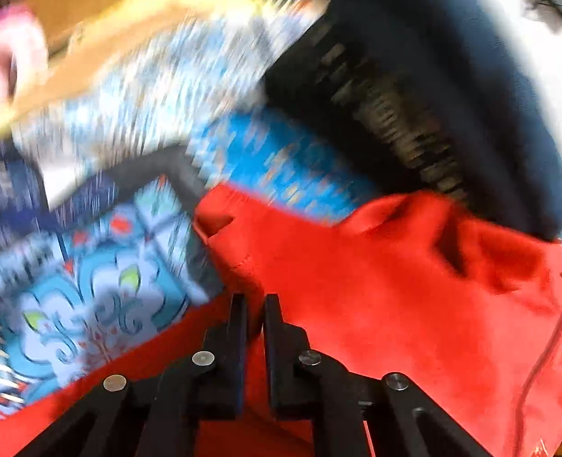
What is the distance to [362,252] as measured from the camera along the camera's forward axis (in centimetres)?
16.0

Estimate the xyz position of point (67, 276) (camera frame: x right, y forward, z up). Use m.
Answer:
(-0.116, 0.119, -0.026)

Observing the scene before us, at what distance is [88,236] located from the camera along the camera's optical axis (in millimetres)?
134

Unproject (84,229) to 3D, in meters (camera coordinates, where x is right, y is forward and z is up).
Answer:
(-0.114, 0.135, 0.000)

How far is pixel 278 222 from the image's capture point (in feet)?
0.538

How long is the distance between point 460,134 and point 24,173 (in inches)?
12.20

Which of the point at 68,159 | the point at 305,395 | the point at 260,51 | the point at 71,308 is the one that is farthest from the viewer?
the point at 260,51

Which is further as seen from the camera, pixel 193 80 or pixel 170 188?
pixel 193 80

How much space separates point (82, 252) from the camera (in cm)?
12.9

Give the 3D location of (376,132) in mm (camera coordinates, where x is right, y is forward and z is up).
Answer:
(82, 218, 81)

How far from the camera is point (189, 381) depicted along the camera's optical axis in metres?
0.065

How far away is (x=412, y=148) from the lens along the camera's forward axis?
205 millimetres

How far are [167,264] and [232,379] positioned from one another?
0.312ft

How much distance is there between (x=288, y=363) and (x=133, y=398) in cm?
4.8

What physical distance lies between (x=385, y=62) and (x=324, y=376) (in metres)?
0.203

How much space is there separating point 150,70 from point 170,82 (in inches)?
0.74

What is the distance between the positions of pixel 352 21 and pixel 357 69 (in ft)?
0.131

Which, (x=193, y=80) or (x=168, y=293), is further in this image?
(x=193, y=80)

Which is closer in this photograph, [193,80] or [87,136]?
[87,136]

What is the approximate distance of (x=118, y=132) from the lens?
16.4 cm

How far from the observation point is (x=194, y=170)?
0.179 m

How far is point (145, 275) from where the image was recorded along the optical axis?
0.459 ft

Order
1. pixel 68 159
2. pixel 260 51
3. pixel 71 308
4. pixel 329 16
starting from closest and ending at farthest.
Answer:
pixel 71 308
pixel 68 159
pixel 329 16
pixel 260 51
